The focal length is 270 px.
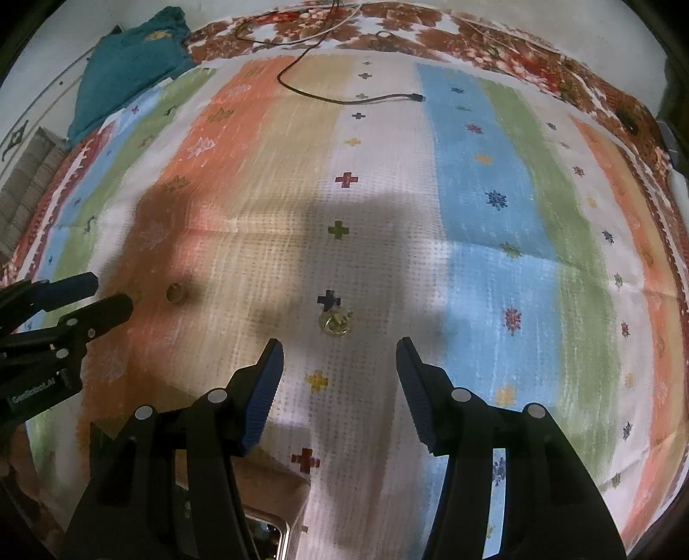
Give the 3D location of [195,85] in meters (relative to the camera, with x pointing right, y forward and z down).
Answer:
(-0.286, 0.344, -0.381)

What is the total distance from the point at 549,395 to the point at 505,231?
0.482 ft

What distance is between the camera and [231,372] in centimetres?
17.1

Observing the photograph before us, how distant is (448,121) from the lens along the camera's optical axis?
0.872ft

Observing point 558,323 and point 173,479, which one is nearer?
point 173,479

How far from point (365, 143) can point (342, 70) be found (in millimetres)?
204

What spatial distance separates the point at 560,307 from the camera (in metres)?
0.175

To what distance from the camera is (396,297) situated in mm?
186

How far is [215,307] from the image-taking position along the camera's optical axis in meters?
0.190

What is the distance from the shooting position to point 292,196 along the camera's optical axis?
0.225m

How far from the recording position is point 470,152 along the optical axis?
0.242m

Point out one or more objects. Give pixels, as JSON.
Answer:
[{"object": "gold ornate ring", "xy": [335, 323]}, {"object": "jewelry box", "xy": [275, 533]}, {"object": "black cable", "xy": [344, 103]}]

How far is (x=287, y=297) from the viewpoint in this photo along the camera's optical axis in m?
0.192

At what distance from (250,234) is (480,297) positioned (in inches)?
7.53

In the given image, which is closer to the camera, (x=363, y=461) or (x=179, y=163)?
(x=363, y=461)

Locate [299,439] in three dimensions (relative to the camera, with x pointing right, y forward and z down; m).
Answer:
(-0.030, 0.154, 0.105)

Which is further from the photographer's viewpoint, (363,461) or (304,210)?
(304,210)

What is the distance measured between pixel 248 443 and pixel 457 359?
14.8 cm
